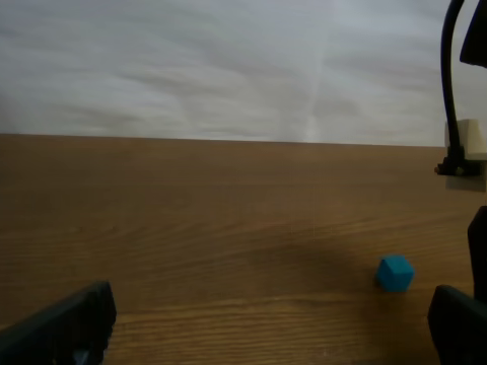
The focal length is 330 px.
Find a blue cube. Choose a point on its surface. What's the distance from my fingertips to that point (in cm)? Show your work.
Where the fingertips would meet: at (269, 304), depth: about 9.7 cm
Blue cube: at (395, 273), depth: about 34.2 cm
Forward = object depth - fingertip depth = 34.2 - 9.7 = 24.5 cm
Right of the fingertips: about 13.2 cm
Down from the fingertips: about 5.8 cm
Straight-line distance = sqrt(forward^2 + right^2 + down^2) = sqrt(24.5^2 + 13.2^2 + 5.8^2) = 28.4 cm
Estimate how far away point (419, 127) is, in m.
0.729
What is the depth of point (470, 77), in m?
0.688
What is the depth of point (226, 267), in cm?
35.2
